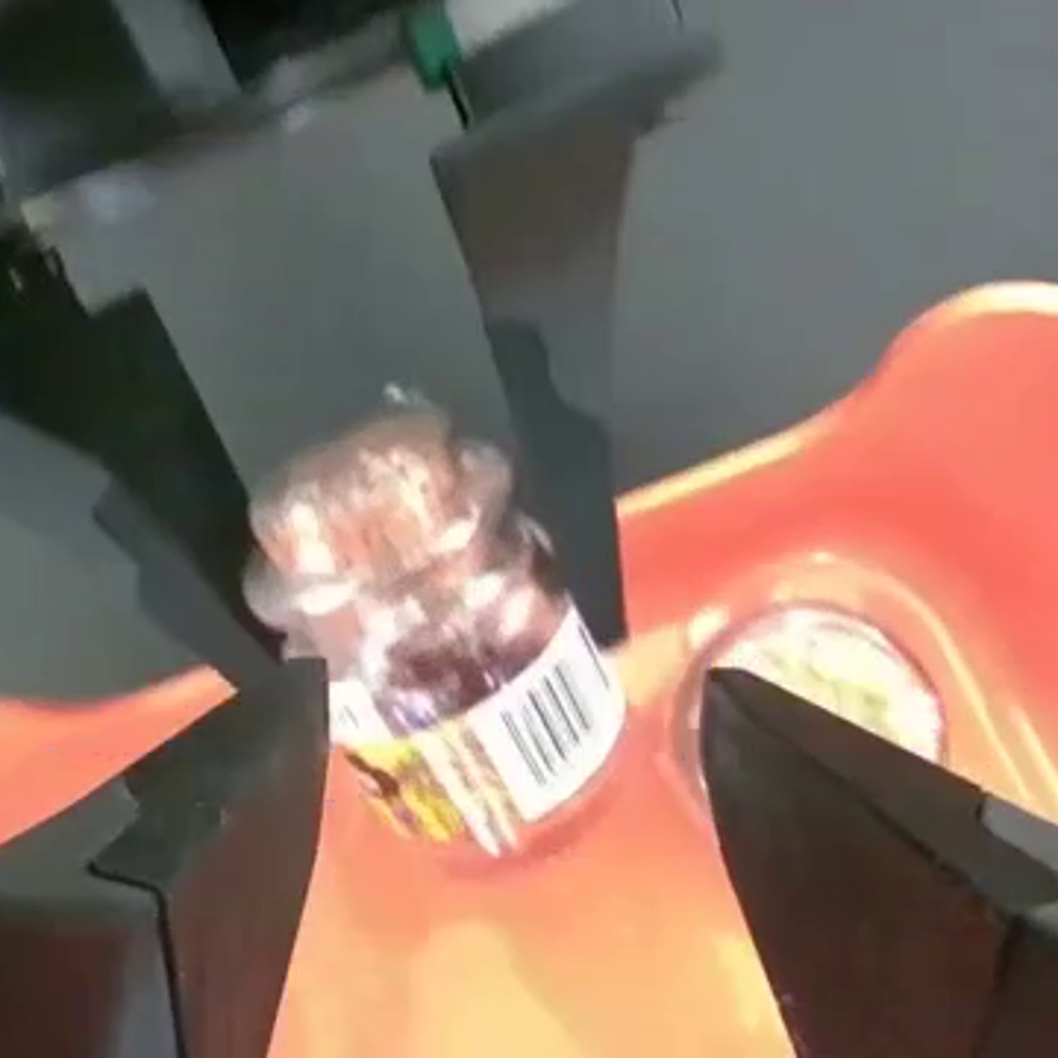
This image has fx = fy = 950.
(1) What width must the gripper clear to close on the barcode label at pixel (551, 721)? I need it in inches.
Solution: 0.8 inches
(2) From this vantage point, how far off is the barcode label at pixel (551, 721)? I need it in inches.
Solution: 4.7 inches
